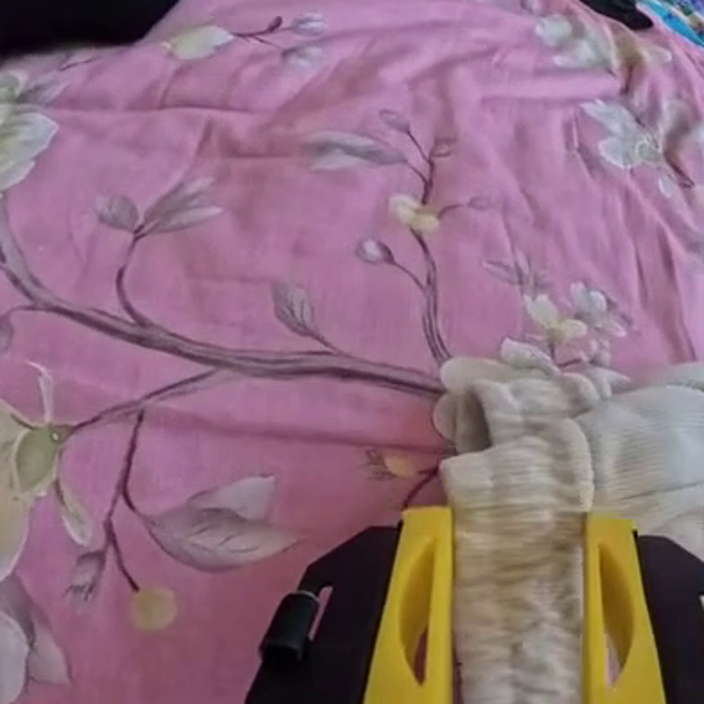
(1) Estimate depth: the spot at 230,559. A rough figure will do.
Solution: around 19 cm
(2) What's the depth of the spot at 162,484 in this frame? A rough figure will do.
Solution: around 20 cm
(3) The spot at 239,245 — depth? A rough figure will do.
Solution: around 25 cm
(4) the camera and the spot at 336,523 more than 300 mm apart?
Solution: nope
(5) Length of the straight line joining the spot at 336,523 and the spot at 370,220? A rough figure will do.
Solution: around 15 cm
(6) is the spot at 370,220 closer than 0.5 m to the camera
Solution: yep
